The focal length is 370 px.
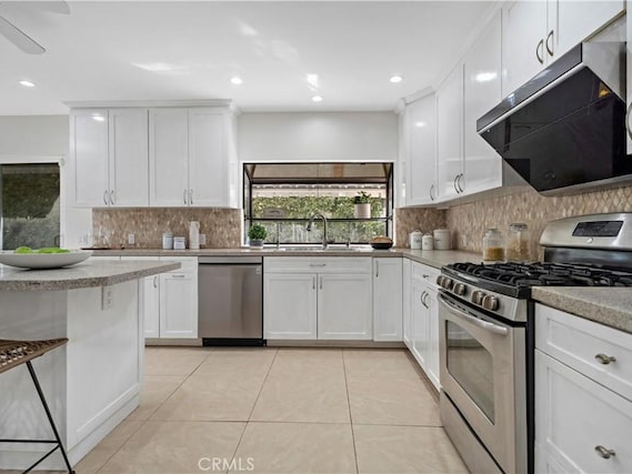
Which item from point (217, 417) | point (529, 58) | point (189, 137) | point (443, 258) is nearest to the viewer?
point (529, 58)

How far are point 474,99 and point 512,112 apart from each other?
2.90 ft

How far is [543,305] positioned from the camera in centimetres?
122

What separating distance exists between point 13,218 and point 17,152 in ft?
2.48

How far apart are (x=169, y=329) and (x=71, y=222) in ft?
6.20

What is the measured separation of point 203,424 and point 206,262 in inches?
68.0

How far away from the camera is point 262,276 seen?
3569 mm

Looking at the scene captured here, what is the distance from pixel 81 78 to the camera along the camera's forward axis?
3268mm

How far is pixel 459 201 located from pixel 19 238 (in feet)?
15.8

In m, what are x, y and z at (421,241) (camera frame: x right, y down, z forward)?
(1.09, 0.05, 3.85)

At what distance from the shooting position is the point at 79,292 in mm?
1773

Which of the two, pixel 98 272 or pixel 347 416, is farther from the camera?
pixel 347 416

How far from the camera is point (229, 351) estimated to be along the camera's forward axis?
137 inches

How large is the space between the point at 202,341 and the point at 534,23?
139 inches

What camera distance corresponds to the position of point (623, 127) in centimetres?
137

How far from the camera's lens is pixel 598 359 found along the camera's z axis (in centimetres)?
96

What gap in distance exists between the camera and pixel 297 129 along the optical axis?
418 centimetres

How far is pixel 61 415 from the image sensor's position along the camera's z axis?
1.69 m

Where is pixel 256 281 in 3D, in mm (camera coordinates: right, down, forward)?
(-577, 427, 3569)

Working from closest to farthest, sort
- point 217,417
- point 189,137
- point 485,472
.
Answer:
point 485,472 → point 217,417 → point 189,137

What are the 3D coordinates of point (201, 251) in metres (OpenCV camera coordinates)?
(-1.13, 0.14, 3.66)

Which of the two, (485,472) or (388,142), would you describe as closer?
(485,472)

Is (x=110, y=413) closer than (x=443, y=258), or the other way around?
(x=110, y=413)
